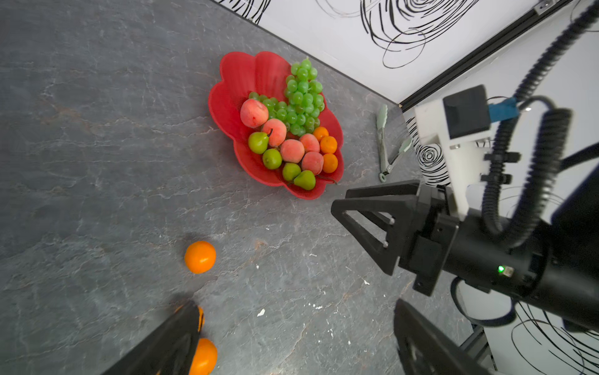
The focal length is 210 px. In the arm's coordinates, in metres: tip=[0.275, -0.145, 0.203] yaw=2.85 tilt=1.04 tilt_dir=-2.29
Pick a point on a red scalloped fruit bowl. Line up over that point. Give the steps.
Red scalloped fruit bowl: at (233, 94)
Spot straight below the gripper: (200, 299)
Offset right in the image ≈ -0.006 m (as if seen from straight overhead; perspective puts the point's pixel right of the landing spot)
Offset up in the image ≈ 0.271 m
Image right, in the arm's axes = (cos(yaw), sin(yaw)) = (cos(2.85), sin(2.85)) = (-0.958, 0.287)
Image up, in the arm's axes = (-sin(yaw), cos(yaw)) = (-0.287, -0.958)
Move = offset right × image right + offset up × image up = -0.006 × (-0.958, 0.287) + 0.271 × (-0.287, -0.958) = (-0.072, -0.261) m
New position = tip + move = (0.275, -0.145) + (-0.072, -0.261) = (0.203, -0.406) m
Distance to move = √((-0.072)² + (-0.261)²) = 0.271 m
Lined up before moving (within 0.02 m)? 0.271 ≥ 0.02, so no
